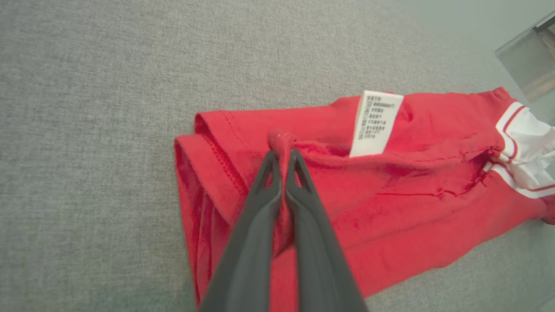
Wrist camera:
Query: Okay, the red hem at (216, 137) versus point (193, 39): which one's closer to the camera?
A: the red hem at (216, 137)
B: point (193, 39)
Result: A
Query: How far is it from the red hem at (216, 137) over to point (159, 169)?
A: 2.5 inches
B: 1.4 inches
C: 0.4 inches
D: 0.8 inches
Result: B
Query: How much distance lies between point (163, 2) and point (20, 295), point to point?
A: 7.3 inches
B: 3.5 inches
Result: A
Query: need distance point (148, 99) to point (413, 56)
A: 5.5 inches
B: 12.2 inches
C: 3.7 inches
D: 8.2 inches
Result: B
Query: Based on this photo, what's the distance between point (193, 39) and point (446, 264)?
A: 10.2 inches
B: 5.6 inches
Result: A
